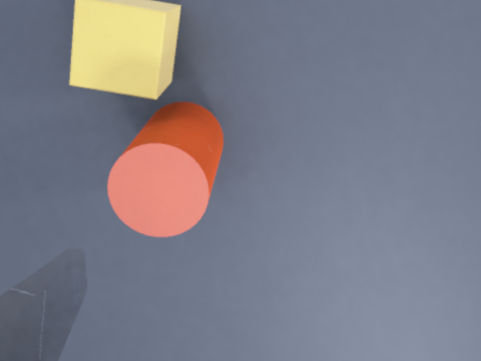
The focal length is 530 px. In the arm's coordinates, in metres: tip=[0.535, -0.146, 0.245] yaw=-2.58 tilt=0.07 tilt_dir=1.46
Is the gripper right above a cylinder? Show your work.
Cylinder: at (167, 170)
Spot straight below the gripper: (284, 88)
Offset right in the picture ≈ -0.046 m
Offset up in the picture ≈ -0.018 m
Picture right, in the arm's axes = (cos(yaw), sin(yaw)) = (cos(-2.58), sin(-2.58)) = (-0.846, -0.533)
Picture up, in the arm's axes = (-sin(yaw), cos(yaw)) = (0.533, -0.846)
Move = offset right * picture right + offset up * picture up = -0.046 * (-0.846, -0.533) + (-0.018) * (0.533, -0.846) = (0.029, 0.040) m
New position = tip + move = (0.535, -0.146) + (0.029, 0.040) = (0.564, -0.106) m
Length of the move = sqrt(0.029^2 + 0.040^2) = 0.049 m
Lined up (within 0.02 m)? 0.049 >= 0.02, so no
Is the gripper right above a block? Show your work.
Block: at (124, 44)
Spot straight below the gripper: (284, 88)
Offset right in the picture ≈ -0.066 m
Offset up in the picture ≈ 0.026 m
Picture right, in the arm's axes = (cos(yaw), sin(yaw)) = (cos(-2.58), sin(-2.58)) = (-0.846, -0.533)
Picture up, in the arm's axes = (-sin(yaw), cos(yaw)) = (0.533, -0.846)
Move = offset right * picture right + offset up * picture up = -0.066 * (-0.846, -0.533) + 0.026 * (0.533, -0.846) = (0.070, 0.013) m
New position = tip + move = (0.535, -0.146) + (0.070, 0.013) = (0.605, -0.133) m
Length of the move = sqrt(0.070^2 + 0.013^2) = 0.071 m
Lined up (within 0.02 m)? 0.071 >= 0.02, so no
